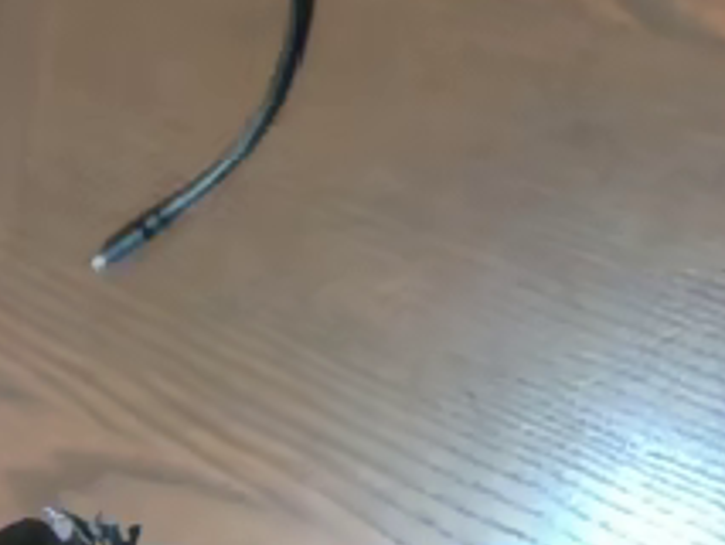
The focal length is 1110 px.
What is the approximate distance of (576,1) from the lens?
1.033 feet

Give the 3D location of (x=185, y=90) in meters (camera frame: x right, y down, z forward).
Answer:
(-0.057, -0.062, 0.393)

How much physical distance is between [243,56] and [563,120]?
11.6cm

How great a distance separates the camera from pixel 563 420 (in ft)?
1.065

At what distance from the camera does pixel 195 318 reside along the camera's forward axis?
395 mm

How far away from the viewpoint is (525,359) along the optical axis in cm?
33.0

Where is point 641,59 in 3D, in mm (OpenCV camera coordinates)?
(79, -61, 305)

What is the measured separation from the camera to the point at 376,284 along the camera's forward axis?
14.03 inches

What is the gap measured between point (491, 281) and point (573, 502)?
0.230 ft

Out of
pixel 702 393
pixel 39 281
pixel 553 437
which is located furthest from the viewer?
pixel 39 281

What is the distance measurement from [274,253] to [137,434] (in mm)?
85

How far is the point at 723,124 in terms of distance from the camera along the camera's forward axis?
293mm

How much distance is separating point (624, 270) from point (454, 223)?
0.057 m

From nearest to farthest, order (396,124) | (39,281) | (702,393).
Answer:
(702,393)
(396,124)
(39,281)

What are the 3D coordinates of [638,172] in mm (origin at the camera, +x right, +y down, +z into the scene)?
(79, -29, 308)

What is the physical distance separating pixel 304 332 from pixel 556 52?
0.123 m

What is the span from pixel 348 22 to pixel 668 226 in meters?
0.124

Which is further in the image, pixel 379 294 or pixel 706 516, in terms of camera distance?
pixel 379 294

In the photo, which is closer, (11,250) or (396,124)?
(396,124)

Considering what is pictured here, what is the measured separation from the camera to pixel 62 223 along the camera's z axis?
42.5 cm

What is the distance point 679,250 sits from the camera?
0.302 metres

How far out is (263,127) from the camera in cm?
37.6
